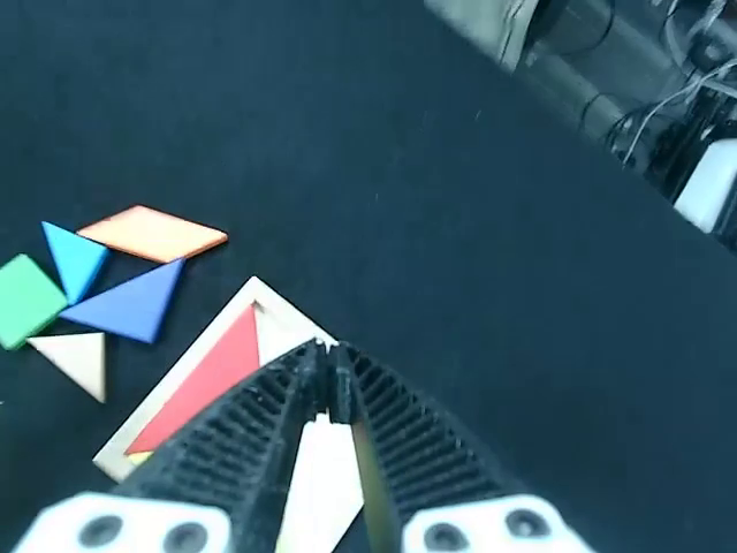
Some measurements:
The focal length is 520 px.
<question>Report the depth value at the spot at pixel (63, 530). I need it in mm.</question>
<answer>69</answer>
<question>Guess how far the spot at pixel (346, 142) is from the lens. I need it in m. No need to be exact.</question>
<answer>0.32</answer>
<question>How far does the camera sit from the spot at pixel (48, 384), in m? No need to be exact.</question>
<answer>0.27</answer>
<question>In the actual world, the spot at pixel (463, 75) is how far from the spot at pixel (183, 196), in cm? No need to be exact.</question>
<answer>20</answer>
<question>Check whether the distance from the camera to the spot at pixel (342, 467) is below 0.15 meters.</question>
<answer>no</answer>
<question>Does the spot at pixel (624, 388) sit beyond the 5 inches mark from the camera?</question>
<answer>yes</answer>
